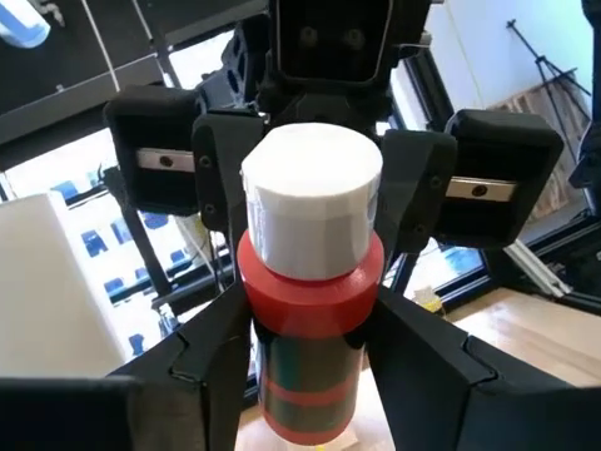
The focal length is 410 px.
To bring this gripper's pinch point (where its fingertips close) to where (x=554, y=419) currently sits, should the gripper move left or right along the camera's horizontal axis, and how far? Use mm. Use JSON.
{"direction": "right", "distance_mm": 26}

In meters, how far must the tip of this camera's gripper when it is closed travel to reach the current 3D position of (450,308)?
0.629

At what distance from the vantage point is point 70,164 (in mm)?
2944

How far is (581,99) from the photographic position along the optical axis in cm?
318.8

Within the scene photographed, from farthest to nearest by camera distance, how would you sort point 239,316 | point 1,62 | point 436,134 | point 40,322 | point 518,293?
point 1,62 → point 518,293 → point 40,322 → point 436,134 → point 239,316

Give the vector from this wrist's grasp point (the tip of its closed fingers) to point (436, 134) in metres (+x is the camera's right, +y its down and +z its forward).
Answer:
(0.051, -0.055, 0.051)

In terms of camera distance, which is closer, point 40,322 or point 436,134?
point 436,134

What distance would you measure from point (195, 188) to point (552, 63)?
3712 millimetres

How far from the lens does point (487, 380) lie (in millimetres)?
61

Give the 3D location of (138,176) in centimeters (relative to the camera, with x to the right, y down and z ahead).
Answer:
(-8.0, -2.4, 19.4)

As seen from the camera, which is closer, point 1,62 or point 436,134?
point 436,134

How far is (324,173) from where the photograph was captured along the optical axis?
0.078 meters

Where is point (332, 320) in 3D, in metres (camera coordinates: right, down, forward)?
(0.007, 0.021, 0.089)

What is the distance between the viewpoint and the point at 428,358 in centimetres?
7.1

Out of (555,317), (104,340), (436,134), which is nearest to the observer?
(436,134)

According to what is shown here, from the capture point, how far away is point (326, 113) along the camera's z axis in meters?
0.184

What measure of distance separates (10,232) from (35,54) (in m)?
3.133

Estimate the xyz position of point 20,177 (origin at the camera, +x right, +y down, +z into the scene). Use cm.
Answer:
(-211.0, -36.4, 287.8)

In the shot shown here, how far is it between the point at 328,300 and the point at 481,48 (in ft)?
11.595

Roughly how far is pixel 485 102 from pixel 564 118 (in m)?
0.615

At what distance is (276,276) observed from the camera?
0.290 feet

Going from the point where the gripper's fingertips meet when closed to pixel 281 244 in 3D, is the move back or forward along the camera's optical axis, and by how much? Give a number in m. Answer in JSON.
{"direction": "back", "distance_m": 0.028}

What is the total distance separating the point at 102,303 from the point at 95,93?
2938 mm

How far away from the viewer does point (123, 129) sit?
180 millimetres

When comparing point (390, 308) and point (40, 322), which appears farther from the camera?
point (40, 322)

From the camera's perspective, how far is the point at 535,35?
10.191ft

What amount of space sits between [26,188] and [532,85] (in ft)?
12.752
